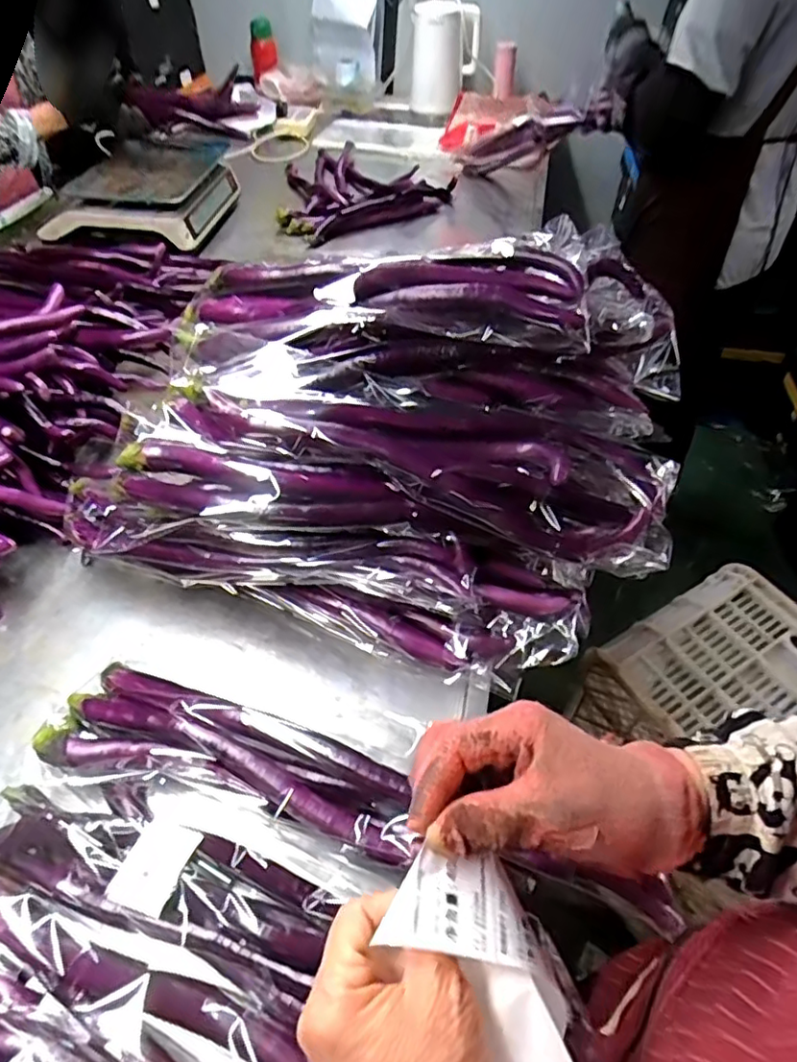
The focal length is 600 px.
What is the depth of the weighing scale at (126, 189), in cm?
127.7
